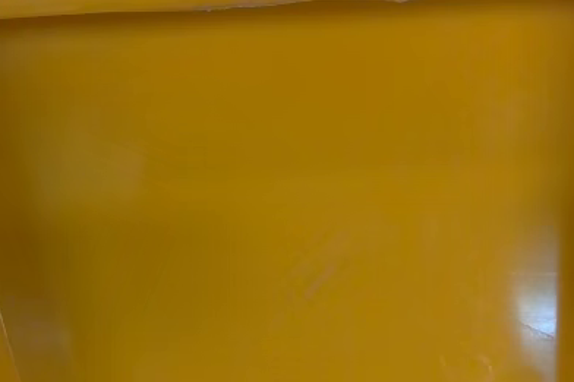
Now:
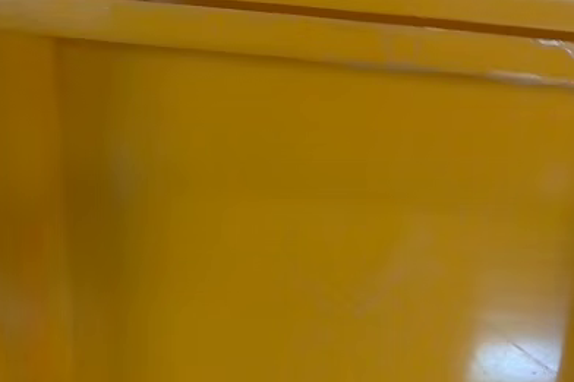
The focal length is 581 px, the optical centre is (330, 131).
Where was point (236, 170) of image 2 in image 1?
[143, 154]
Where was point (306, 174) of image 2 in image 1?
[220, 148]
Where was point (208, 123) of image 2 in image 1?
[102, 106]
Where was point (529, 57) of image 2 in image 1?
out of view
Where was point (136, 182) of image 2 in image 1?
[41, 181]
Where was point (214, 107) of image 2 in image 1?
[105, 87]
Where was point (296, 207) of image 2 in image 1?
[217, 186]
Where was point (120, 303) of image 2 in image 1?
[53, 314]
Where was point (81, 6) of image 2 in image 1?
out of view
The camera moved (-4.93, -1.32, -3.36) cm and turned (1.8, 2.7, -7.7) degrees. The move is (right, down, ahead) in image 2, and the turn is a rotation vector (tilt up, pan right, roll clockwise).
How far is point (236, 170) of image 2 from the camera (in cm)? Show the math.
Same point in image 1: (143, 154)
Lens distortion: small
With the camera's turn undone = (143, 154) rotated by (-1.8, -2.7, 7.7) degrees = (109, 145)
Disparity in x = 109 − 236 = -127 px
Pixels from centre = 109 − 330 = -221 px
Depth = (focal length × move right − pixels from centre × move ahead) / disparity = (581 × (-4.93) − (-221) × (-3.36)) / (-127) = (-2864.33 − 742.56) / (-127) = -3606.89 / (-127) = 28.4 cm
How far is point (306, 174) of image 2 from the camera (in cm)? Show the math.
Same point in image 1: (220, 148)
Lens distortion: small
With the camera's turn undone = (220, 148) rotated by (-1.8, -2.7, 7.7) degrees = (189, 150)
Disparity in x = 189 − 306 = -117 px
Pixels from centre = 189 − 330 = -141 px
Depth = (focal length × move right − pixels from centre × move ahead) / disparity = (581 × (-4.93) − (-141) × (-3.36)) / (-117) = (-2864.33 − 473.76) / (-117) = -3338.09 / (-117) = 28.5 cm
